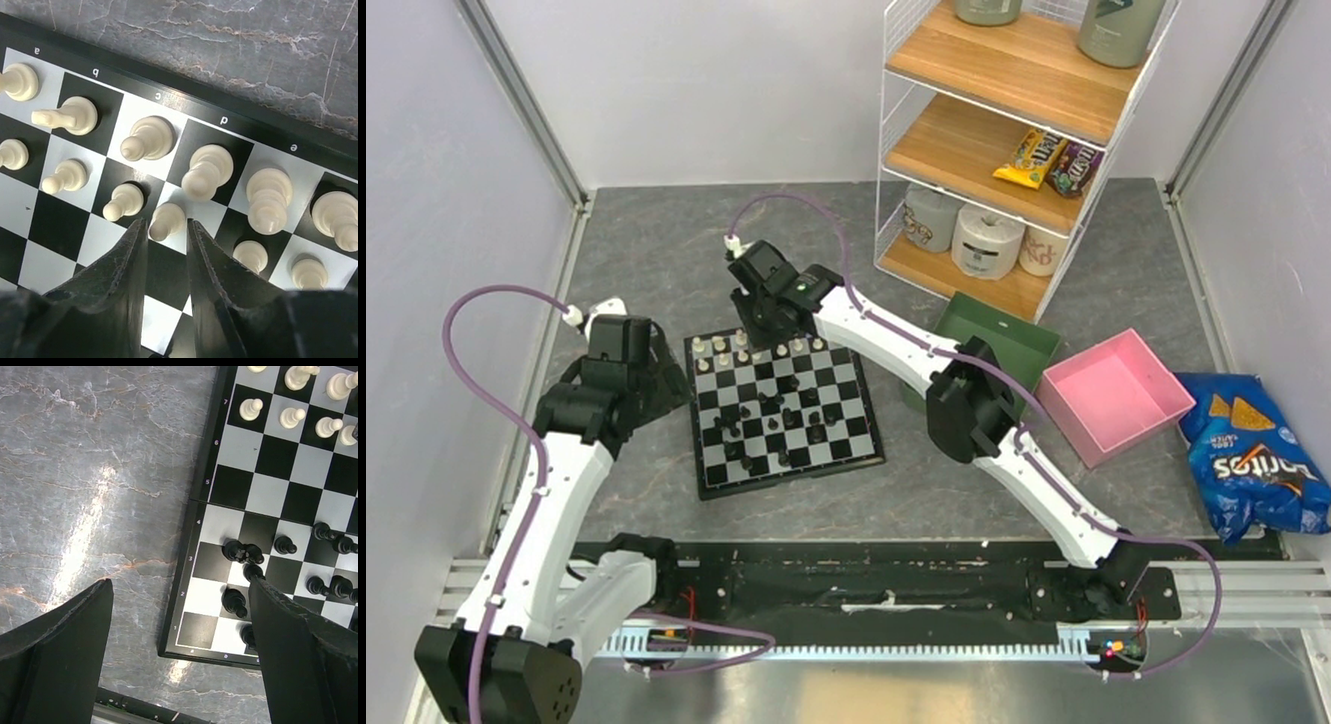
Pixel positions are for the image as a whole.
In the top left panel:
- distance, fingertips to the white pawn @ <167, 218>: 13 millimetres
